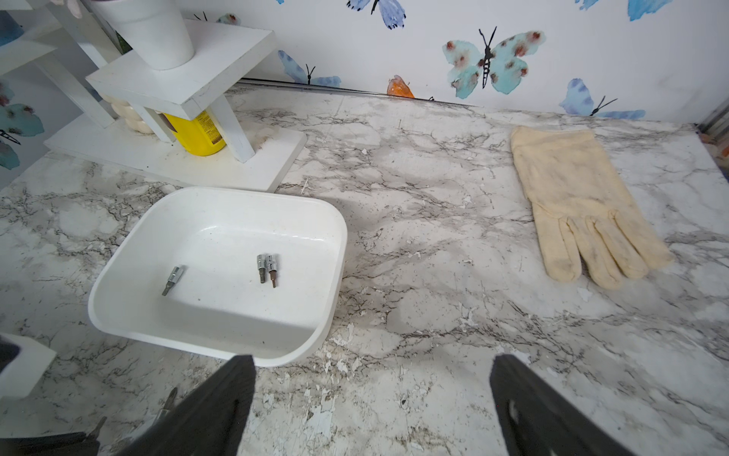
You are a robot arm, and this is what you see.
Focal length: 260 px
Straight-line distance, the storage box at (x=340, y=252) to the surface at (x=297, y=132): 26.3 centimetres.
Measured from the camera, the storage box at (x=340, y=252) is 25.6 centimetres away.
The image puts the surface at (x=489, y=235) at a depth of 32.9 centimetres.
The estimated depth of the surface at (x=118, y=230) from the camera is 36.9 centimetres.
By my estimate, the surface at (x=233, y=237) is 34.8 centimetres from the camera.
